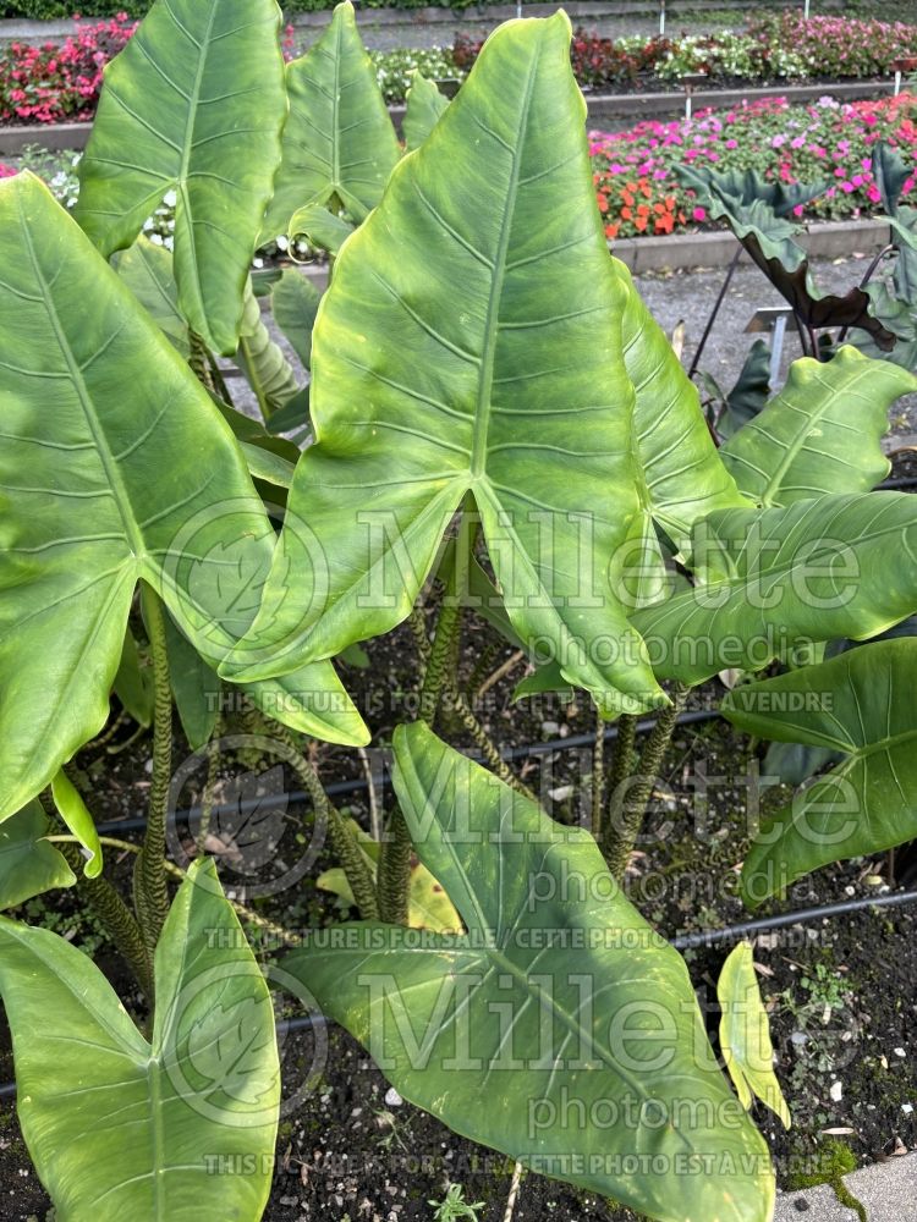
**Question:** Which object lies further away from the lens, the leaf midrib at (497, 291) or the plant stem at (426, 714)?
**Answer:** plant stem

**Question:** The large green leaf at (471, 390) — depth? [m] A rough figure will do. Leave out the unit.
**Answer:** 0.88

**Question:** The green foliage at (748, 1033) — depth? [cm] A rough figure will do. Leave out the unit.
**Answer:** 111

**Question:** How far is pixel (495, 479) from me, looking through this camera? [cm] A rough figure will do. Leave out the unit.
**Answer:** 90

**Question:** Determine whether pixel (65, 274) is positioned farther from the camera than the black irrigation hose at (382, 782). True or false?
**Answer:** False.

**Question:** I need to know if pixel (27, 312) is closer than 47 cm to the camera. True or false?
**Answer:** False.

